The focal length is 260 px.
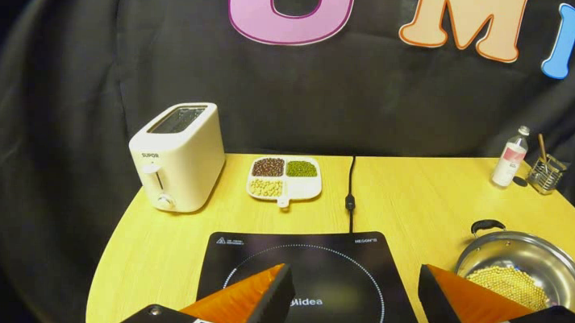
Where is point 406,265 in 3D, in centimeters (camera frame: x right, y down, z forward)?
(18.0, 19.2, 34.9)

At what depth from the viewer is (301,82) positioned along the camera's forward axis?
528mm

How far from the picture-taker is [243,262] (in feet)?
1.051

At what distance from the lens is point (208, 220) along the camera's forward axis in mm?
449

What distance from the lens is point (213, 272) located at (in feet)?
1.002

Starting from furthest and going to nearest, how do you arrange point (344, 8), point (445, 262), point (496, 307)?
point (344, 8)
point (445, 262)
point (496, 307)

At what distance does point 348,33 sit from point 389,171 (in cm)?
37.2

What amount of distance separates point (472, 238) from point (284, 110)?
501 mm

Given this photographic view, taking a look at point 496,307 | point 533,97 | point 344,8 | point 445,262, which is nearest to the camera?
point 496,307

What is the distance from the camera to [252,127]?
60.0 cm

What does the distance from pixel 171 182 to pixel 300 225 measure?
23.7 centimetres

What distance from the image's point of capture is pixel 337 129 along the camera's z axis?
59.2cm

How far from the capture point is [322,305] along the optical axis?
0.257 metres

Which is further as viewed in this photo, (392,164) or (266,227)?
(392,164)

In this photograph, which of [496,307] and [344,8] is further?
[344,8]

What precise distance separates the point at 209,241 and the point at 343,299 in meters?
0.207

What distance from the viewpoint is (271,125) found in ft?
1.954

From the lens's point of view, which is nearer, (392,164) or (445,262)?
(445,262)

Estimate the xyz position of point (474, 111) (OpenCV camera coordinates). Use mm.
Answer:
(475, -152, 528)

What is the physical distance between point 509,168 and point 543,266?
32.6 cm

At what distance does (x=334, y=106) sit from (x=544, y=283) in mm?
590

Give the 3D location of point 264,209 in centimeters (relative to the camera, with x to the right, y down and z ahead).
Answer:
(-4.7, 10.0, 48.0)

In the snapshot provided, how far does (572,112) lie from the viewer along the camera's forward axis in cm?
46.7
